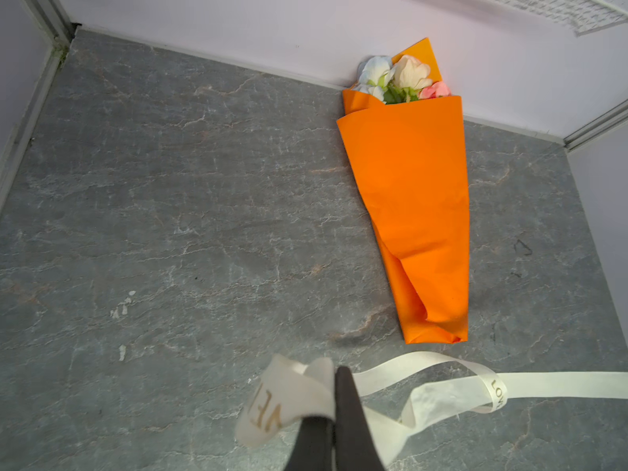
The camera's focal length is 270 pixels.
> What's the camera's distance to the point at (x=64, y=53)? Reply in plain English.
Roughly 0.461 m from the viewpoint.
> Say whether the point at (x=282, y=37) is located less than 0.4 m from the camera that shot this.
no
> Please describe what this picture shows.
A bouquet in an orange wrap lies on a grey, marble-patterned surface, with a pale lettered ribbon near a dark gripper at the bottom edge.
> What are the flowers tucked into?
The orange wrapping
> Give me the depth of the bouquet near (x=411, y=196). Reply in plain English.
Maybe 0.488 m.
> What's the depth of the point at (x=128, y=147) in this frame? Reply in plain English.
The depth is 0.429 m.
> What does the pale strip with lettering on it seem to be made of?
It looks like ribbon, probably some kind of fabric.
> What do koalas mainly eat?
Koalas mainly eat eucalyptus leaves.
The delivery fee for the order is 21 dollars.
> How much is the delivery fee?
21 dollars
